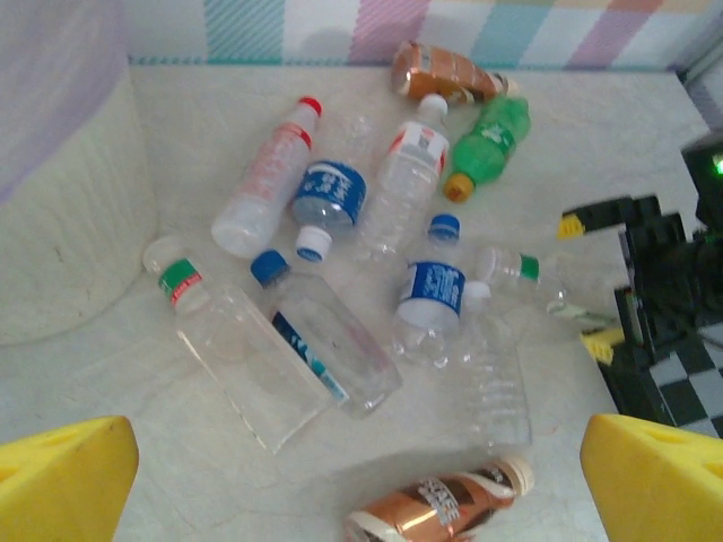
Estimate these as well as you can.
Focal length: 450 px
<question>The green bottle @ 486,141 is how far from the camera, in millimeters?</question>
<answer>about 476 mm</answer>
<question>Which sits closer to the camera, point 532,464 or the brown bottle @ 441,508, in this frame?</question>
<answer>the brown bottle @ 441,508</answer>
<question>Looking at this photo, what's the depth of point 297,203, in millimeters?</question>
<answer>about 415 mm</answer>
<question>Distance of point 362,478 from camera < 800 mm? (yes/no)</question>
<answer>yes</answer>
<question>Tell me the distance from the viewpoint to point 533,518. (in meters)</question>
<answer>about 0.385 m</answer>
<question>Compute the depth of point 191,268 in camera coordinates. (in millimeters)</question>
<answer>about 365 mm</answer>
